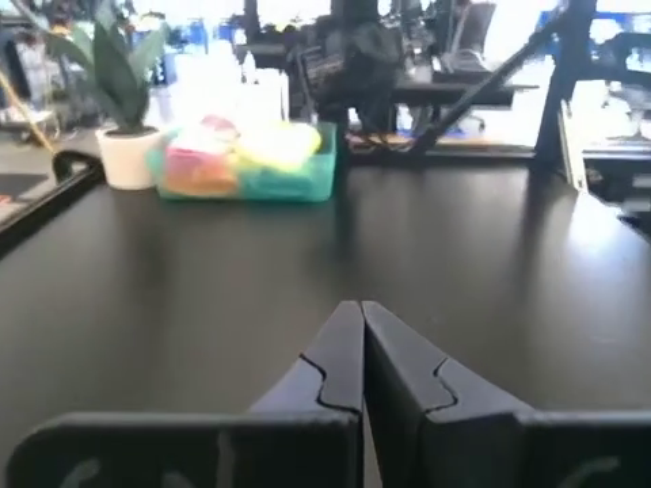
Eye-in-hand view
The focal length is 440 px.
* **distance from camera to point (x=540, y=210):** 55 centimetres
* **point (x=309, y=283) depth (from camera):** 41 centimetres
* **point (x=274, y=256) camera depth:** 46 centimetres
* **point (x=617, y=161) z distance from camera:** 76 centimetres
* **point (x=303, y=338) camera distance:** 35 centimetres
